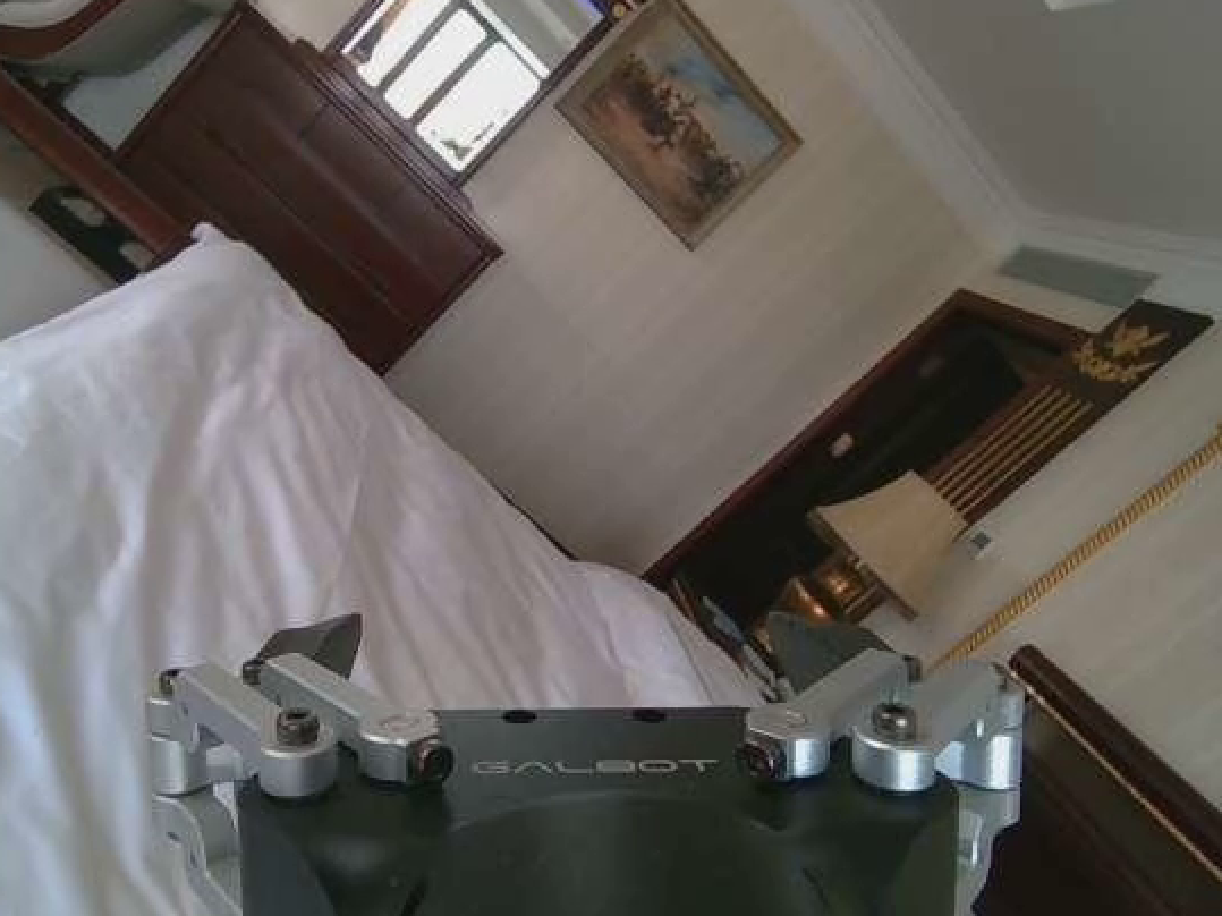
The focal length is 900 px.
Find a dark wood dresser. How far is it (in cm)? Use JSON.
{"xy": [259, 143], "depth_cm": 296.2}
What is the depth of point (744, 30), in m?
3.41
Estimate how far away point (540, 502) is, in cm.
396.1
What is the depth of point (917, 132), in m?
3.59
